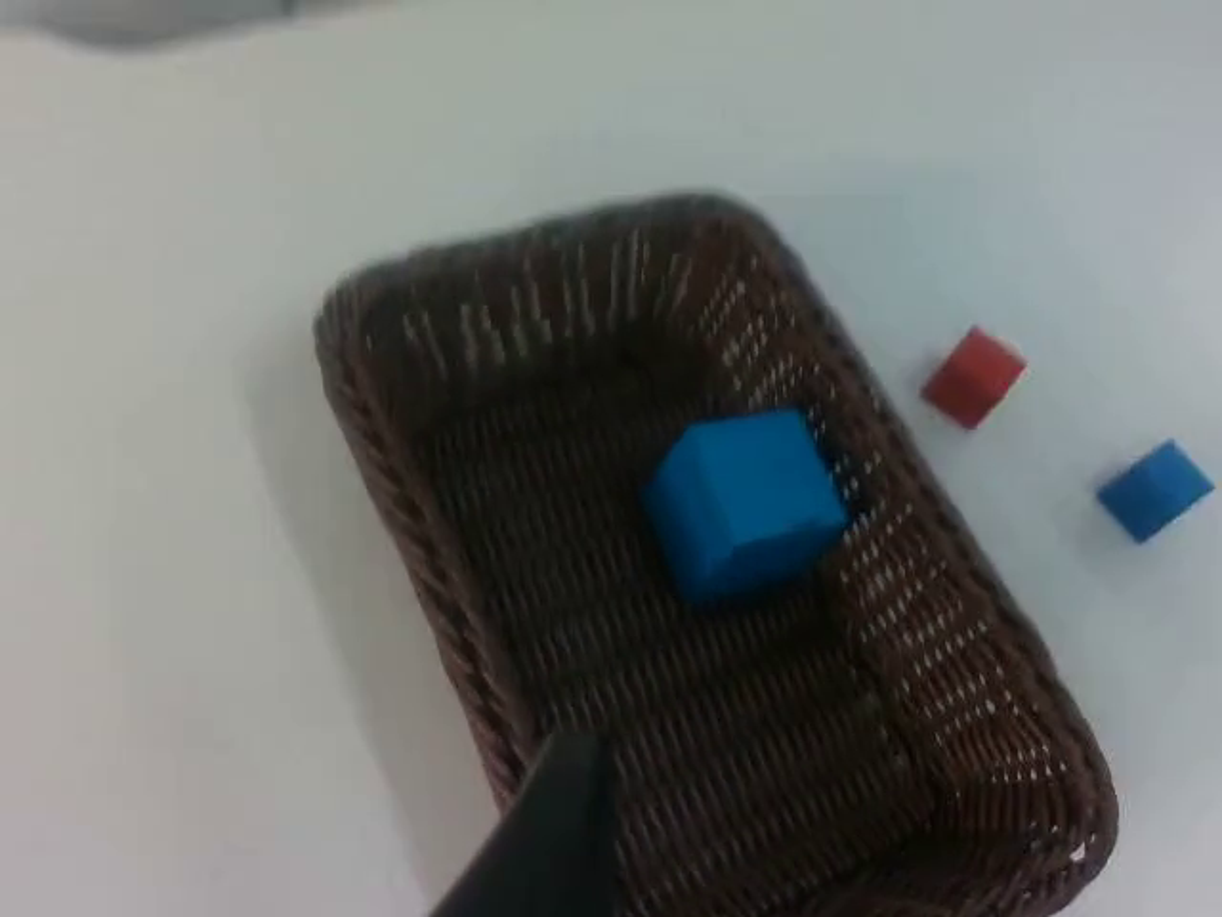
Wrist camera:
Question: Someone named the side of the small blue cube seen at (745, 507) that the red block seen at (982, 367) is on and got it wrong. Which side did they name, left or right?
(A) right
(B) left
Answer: B

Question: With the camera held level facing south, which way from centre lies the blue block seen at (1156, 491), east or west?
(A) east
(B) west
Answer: B

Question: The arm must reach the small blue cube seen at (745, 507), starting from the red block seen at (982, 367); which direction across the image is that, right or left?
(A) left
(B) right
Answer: A

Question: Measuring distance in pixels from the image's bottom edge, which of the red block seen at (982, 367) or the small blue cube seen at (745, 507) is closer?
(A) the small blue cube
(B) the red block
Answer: A

